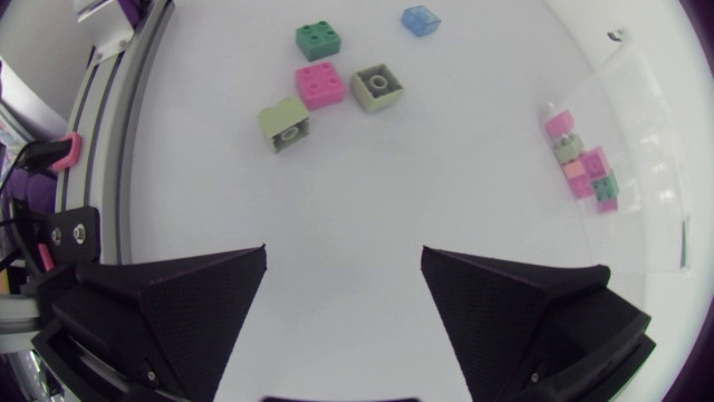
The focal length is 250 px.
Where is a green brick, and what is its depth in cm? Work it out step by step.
Location: (283, 121)
Endpoints: (263, 135), (307, 110)
Size in the image = √((307 - 263)² + (135 - 110)²) = 51 px
True size ≈ 3.3 cm
Depth = focal length · true size / size in the image = 250 · 3.3 / 51 = 16.2 cm
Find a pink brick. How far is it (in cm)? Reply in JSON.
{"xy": [320, 87], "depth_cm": 18.2}
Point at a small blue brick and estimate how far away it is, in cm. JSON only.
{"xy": [420, 20], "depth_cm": 22.2}
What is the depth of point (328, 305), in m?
0.16
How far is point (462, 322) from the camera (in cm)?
6.8
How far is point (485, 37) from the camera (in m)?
0.27
